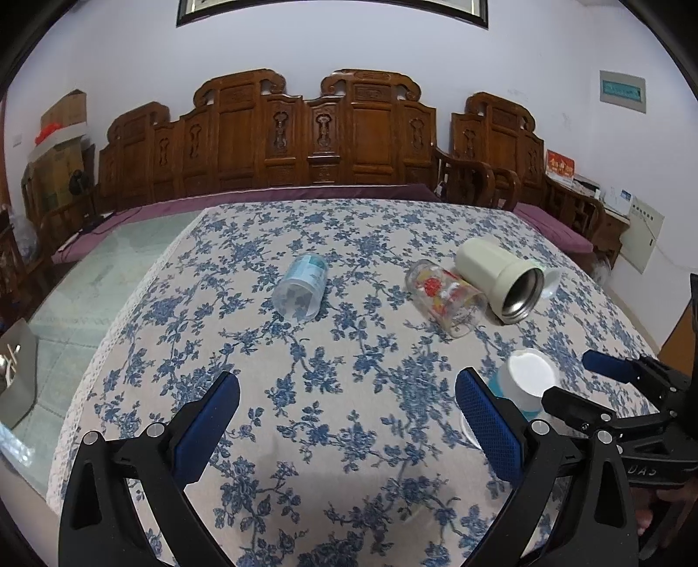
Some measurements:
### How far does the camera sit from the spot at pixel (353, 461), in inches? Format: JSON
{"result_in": 7.7}

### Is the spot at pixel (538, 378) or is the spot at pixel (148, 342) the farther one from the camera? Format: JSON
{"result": "spot at pixel (148, 342)"}

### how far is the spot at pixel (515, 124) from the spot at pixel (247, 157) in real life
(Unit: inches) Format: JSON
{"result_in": 62.4}

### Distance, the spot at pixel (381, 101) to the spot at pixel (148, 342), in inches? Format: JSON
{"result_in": 56.3}

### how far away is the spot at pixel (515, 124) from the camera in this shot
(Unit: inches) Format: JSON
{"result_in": 45.4}

